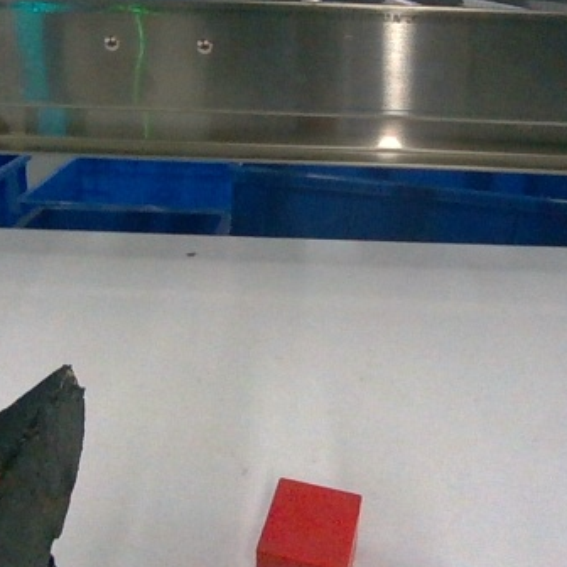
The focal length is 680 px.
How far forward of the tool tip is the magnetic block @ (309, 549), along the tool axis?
~81 mm
